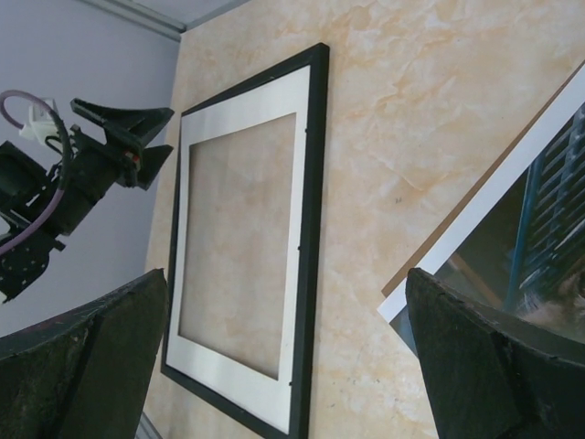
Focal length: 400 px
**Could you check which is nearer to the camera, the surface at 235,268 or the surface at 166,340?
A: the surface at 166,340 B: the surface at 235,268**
B: the surface at 235,268

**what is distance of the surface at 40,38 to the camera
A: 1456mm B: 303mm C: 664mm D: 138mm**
C: 664mm

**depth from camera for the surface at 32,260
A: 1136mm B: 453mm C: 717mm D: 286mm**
B: 453mm

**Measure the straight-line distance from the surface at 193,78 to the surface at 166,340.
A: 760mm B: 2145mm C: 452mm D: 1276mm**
C: 452mm

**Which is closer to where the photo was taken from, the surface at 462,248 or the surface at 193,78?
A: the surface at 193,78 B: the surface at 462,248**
B: the surface at 462,248

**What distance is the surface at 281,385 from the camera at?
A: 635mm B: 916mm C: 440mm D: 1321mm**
C: 440mm

